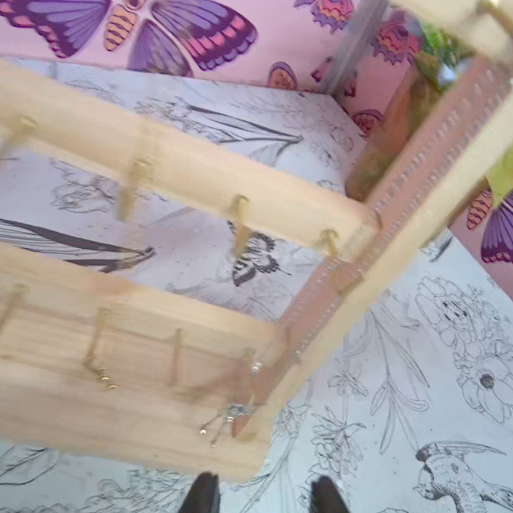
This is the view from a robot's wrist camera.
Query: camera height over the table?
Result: 10.6 inches.
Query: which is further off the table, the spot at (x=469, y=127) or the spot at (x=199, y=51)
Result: The spot at (x=469, y=127).
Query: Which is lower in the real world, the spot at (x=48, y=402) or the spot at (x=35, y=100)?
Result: The spot at (x=48, y=402).
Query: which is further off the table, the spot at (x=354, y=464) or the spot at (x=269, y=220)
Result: The spot at (x=269, y=220).
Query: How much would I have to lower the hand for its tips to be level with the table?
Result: 6.8 inches.
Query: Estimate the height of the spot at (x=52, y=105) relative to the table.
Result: 7.1 inches.
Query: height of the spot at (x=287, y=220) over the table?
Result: 6.9 inches.
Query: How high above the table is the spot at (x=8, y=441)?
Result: 0.0 inches.
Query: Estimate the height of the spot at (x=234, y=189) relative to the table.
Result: 7.0 inches.
